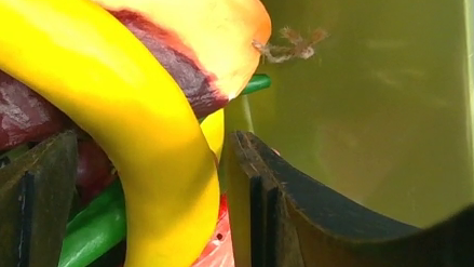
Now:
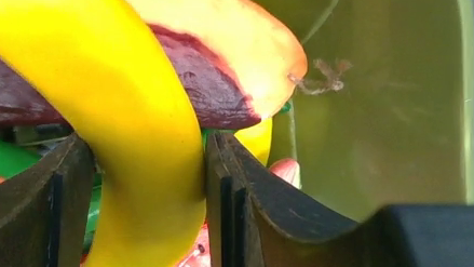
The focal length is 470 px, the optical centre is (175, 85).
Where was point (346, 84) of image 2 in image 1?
[316, 50]
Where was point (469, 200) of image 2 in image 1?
out of view
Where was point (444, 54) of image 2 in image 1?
[439, 3]
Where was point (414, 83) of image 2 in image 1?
[400, 40]
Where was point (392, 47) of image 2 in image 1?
out of view
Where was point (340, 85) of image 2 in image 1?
[310, 52]
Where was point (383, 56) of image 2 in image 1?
[359, 12]
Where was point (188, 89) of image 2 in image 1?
hidden
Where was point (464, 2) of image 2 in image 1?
out of view
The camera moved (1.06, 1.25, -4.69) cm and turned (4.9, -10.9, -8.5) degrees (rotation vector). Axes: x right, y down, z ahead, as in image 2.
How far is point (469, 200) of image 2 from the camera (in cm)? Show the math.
Same point in image 1: out of view, so can't triangulate
Depth ≈ 18.4 cm
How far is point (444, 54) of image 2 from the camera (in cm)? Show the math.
Same point in image 1: (439, 3)
Lens distortion: small
Without the rotation = (439, 3) rotated by (-4.9, 10.9, 8.5) degrees = (577, 87)
Parallax in x = 577 - 444 = 133 px
Pixels from centre = 577 - 175 = 402 px
Depth = (focal length × move right - pixels from centre × move ahead) / parallax = (470 × 1.06 - 402 × (-4.69)) / 133 = (498.2 - (-1885.38)) / 133 = 2383.58 / 133 = 17.9 cm
